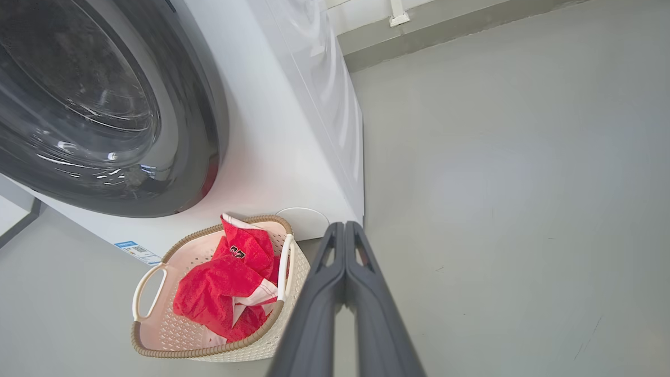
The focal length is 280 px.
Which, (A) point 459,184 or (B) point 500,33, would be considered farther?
(B) point 500,33

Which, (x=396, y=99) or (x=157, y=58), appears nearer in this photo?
(x=157, y=58)

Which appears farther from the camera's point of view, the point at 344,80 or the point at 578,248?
the point at 344,80

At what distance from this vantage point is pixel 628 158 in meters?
0.391

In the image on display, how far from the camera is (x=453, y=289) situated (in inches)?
14.67

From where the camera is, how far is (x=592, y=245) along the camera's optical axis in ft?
1.109

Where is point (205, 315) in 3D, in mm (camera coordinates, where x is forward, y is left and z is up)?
(365, 172, -169)

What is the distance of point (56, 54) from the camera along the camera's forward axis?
1.032 ft

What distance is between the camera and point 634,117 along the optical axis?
43.2 centimetres

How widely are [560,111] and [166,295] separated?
2.604 feet

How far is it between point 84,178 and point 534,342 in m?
0.648

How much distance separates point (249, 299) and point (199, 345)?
6.86 inches

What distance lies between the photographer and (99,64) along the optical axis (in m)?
0.316

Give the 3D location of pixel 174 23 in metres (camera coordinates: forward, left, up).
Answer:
(0.242, 0.145, 0.150)

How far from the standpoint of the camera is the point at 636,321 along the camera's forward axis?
271 millimetres

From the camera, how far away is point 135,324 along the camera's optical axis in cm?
42.3

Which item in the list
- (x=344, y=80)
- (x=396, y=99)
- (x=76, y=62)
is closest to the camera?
(x=76, y=62)

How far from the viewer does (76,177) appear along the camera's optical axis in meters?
0.414

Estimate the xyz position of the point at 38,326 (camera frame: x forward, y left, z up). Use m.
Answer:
(0.697, 0.798, -0.371)

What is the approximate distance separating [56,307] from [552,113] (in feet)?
4.228

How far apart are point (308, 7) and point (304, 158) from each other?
0.244 m

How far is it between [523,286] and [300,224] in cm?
33.4

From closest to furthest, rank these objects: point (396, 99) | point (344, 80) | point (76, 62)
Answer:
point (76, 62) < point (344, 80) < point (396, 99)
